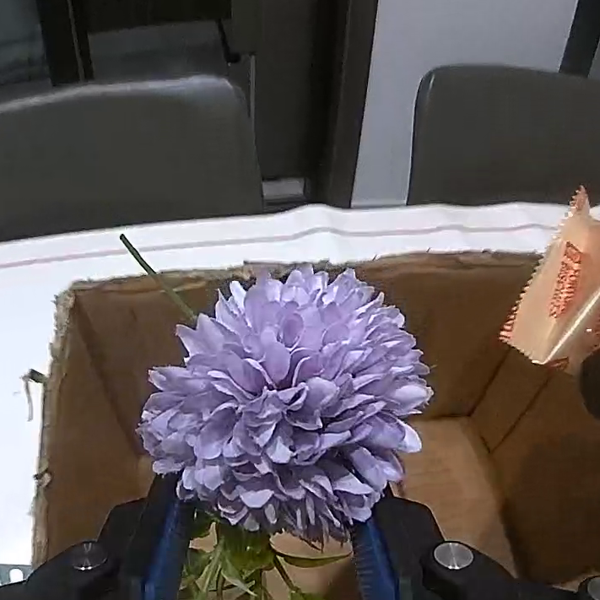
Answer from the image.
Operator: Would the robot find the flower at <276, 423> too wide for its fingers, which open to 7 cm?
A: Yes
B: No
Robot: B
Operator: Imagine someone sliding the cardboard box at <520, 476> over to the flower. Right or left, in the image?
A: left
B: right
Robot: A
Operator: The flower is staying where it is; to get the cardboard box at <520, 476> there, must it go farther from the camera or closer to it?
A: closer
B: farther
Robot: A
